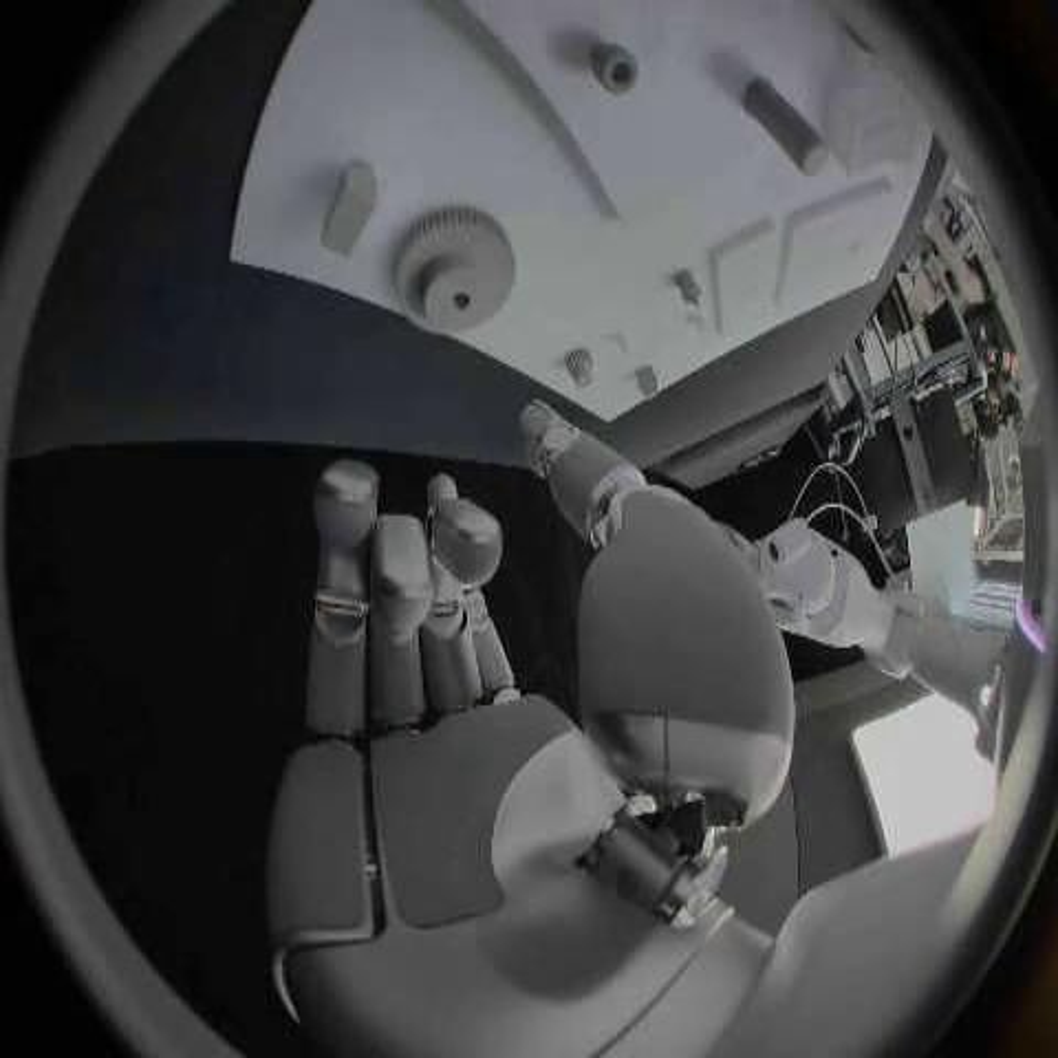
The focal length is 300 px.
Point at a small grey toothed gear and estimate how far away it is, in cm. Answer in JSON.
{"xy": [452, 274], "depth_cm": 10.9}
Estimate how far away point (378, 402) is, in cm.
21.1
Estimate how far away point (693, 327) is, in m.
0.219
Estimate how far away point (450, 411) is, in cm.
26.1
